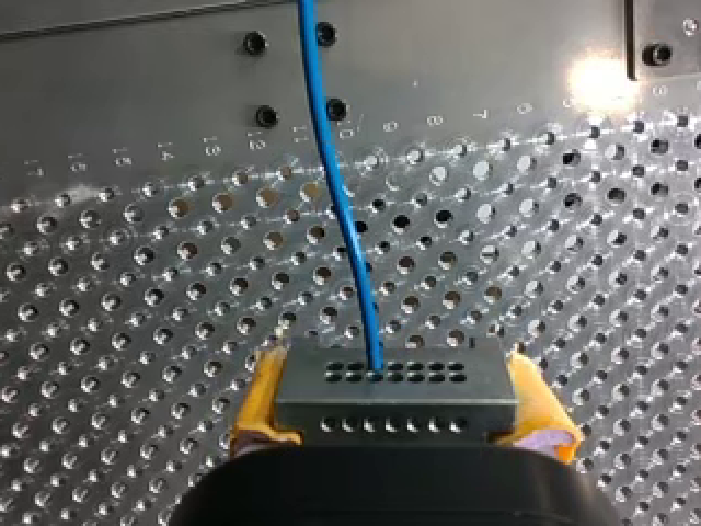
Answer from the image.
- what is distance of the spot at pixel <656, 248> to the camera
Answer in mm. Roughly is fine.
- Approximately 308 mm.
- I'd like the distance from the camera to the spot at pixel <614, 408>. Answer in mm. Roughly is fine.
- I'd say 330 mm.
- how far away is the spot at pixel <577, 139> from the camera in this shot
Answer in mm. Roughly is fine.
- It's about 295 mm away.
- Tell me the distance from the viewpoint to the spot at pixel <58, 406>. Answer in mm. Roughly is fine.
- It's roughly 334 mm from the lens.
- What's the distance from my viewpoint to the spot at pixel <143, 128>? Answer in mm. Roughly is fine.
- Maybe 298 mm.
